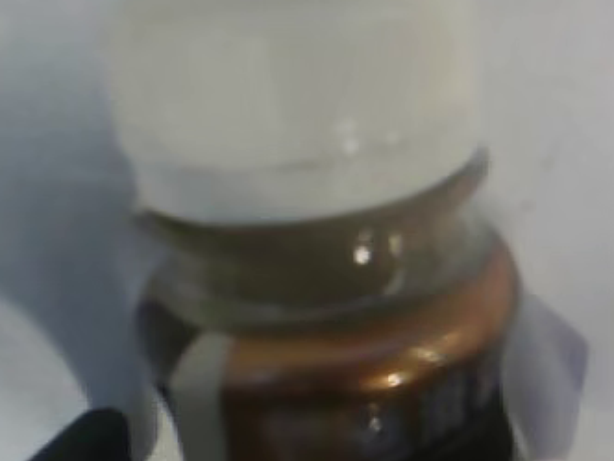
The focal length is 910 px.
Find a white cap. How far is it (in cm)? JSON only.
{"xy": [287, 89], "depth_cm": 6.7}
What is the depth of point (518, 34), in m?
0.105
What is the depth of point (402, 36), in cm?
10.4
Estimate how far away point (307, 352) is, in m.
0.072
